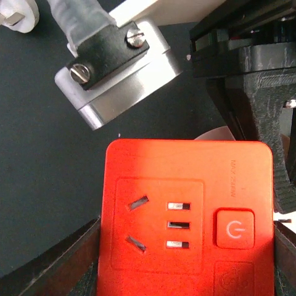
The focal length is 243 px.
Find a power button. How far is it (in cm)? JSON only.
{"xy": [235, 228], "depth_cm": 8.0}
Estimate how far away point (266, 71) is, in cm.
8.5
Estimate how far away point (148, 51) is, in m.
0.080
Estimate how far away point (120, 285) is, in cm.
8.0
